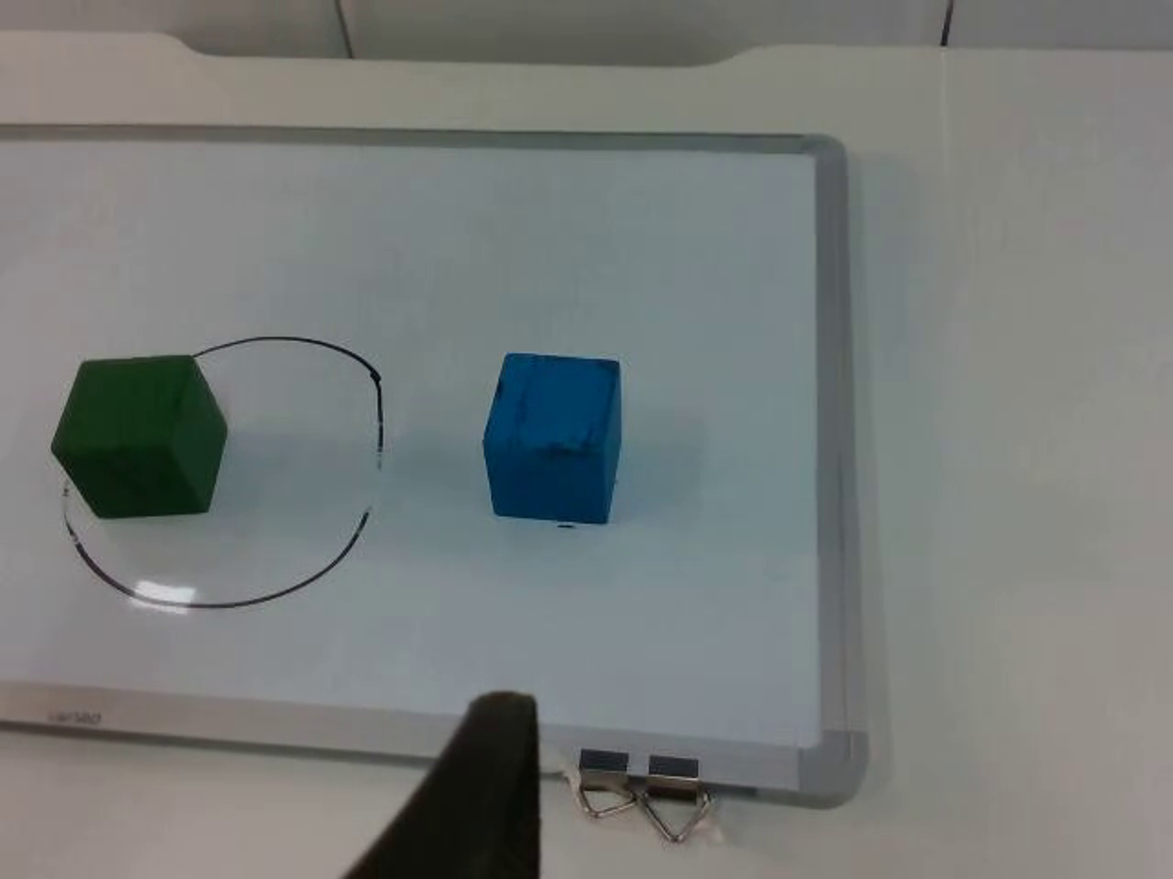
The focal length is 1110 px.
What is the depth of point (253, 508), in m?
0.482
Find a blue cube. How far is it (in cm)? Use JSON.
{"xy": [554, 436], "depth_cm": 42.9}
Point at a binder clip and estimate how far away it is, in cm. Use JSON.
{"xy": [649, 793], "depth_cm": 39.2}
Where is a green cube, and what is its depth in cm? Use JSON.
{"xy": [140, 436], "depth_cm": 44.4}
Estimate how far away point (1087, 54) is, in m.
0.667
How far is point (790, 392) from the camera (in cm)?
50.3
